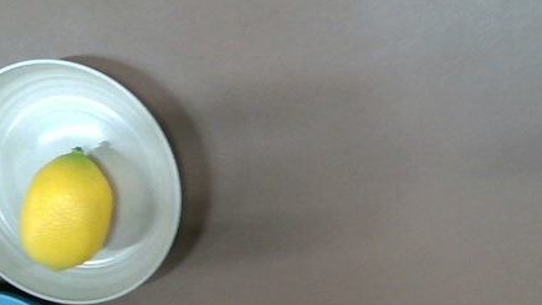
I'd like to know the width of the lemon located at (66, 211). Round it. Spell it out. Three inches
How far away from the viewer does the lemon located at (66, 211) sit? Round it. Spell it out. Thirteen inches
